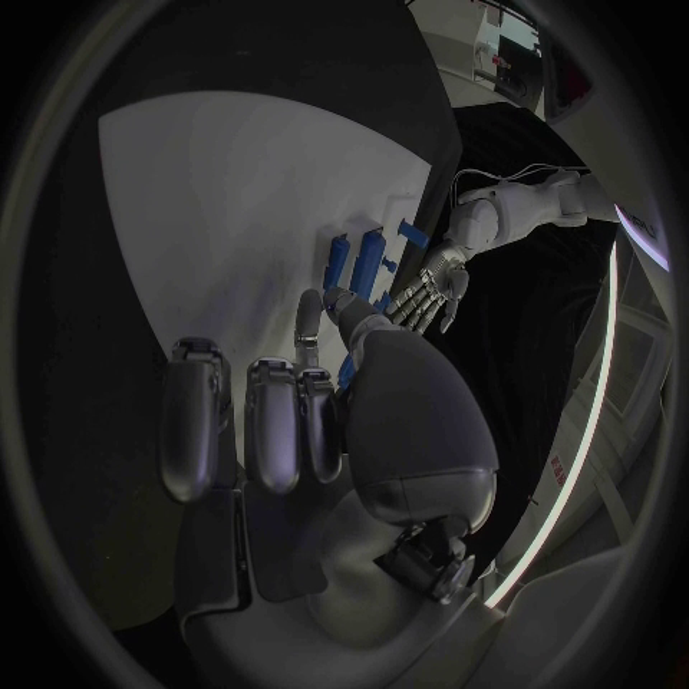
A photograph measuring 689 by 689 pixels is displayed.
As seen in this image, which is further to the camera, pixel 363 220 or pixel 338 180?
pixel 363 220

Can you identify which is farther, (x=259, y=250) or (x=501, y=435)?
(x=501, y=435)

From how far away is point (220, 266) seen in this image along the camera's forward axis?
3.29 inches

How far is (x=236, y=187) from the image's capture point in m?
0.070

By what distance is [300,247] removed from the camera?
0.414 ft

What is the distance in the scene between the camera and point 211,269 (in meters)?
0.080

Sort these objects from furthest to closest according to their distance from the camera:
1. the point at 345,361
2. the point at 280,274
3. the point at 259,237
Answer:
the point at 345,361
the point at 280,274
the point at 259,237

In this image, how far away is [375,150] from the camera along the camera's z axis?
0.446 ft

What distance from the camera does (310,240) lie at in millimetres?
131

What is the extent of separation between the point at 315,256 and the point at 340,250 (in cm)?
2.1

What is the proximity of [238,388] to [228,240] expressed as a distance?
0.093 meters

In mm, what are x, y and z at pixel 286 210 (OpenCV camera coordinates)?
(-31, -63, 101)

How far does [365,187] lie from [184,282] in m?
0.154

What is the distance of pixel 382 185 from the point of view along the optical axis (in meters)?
0.174

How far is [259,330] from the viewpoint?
13.1cm

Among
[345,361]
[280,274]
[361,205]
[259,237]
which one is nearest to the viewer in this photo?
[259,237]

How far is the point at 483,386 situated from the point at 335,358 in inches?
32.66

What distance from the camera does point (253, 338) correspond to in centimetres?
12.9

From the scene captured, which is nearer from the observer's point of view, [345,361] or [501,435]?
[345,361]

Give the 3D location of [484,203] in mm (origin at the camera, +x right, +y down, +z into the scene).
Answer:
(317, -246, 309)

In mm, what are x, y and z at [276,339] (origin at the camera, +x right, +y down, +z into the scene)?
(-51, -3, 152)

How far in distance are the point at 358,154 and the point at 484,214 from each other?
36.5 cm

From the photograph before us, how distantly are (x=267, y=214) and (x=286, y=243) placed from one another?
2.3 centimetres
